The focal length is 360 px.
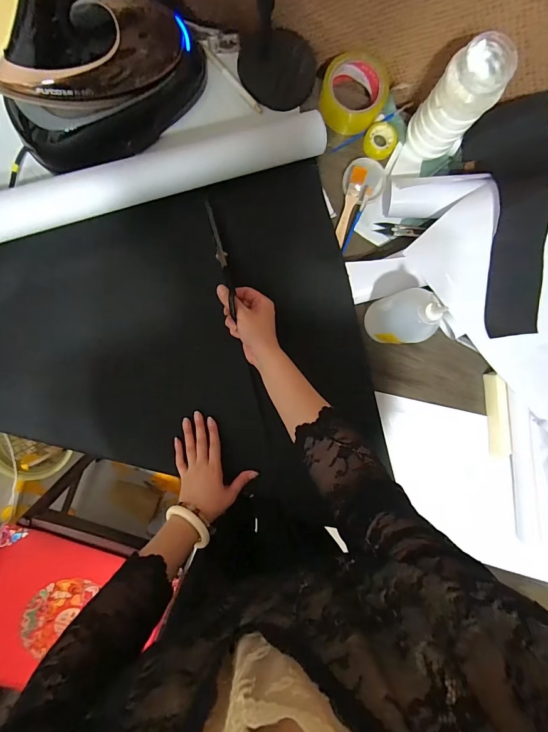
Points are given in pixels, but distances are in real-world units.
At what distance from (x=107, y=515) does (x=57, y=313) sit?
103.2 centimetres

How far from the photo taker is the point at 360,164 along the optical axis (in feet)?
1.939

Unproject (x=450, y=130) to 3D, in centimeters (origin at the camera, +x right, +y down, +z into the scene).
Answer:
(25.9, -34.6, 52.2)

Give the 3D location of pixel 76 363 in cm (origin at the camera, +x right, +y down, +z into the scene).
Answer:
(-33.7, -0.5, 60.6)

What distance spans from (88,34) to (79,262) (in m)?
0.293

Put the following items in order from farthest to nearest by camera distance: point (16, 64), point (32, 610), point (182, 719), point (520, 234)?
point (32, 610)
point (520, 234)
point (16, 64)
point (182, 719)

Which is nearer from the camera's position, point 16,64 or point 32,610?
point 16,64

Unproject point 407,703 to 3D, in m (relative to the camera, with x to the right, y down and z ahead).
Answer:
(0.075, 0.190, 0.200)

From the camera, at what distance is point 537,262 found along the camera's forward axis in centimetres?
54.5

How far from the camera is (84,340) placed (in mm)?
608

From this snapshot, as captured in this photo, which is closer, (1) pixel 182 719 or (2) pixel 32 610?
(1) pixel 182 719

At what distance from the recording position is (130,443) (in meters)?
0.624

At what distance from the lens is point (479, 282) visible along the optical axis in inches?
22.35

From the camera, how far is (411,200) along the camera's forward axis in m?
0.561

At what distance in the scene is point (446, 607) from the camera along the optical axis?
23.9 centimetres

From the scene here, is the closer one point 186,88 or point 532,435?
point 186,88

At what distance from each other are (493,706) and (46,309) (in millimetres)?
683

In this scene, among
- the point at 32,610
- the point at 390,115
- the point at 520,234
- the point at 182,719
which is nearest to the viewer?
the point at 182,719

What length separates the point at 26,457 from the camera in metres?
1.142

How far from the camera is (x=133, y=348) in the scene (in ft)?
2.062

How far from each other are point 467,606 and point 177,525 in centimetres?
39.1

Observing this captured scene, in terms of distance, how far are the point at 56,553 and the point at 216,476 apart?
63.3cm

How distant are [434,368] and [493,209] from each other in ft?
0.870
